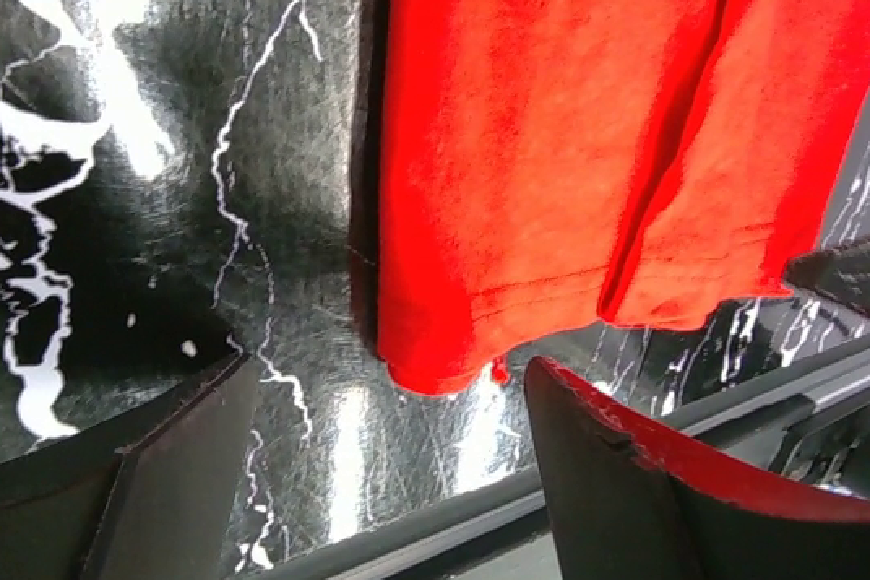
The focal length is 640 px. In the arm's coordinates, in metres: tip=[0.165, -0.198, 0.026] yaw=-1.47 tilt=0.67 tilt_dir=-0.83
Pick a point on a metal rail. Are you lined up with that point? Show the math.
Metal rail: at (440, 549)
Where the gripper would land, going straight down: (343, 337)
Offset right in the image ≈ 0.043 m
Offset up in the image ≈ -0.114 m
Image right, in the arm's axes = (cos(yaw), sin(yaw)) = (cos(-1.47), sin(-1.47)) = (0.101, -0.995)
Image up, in the arm's axes = (-sin(yaw), cos(yaw)) = (0.995, 0.101)
Move = offset right × image right + offset up × image up = 0.043 × (0.101, -0.995) + (-0.114) × (0.995, 0.101) = (-0.109, -0.054) m
Goal = tip + move = (0.165, -0.198) + (-0.109, -0.054) = (0.056, -0.252) m
Length of the move = √((-0.109)² + (-0.054)²) = 0.122 m
Lined up (within 0.02 m)? 0.122 ≥ 0.02, so no
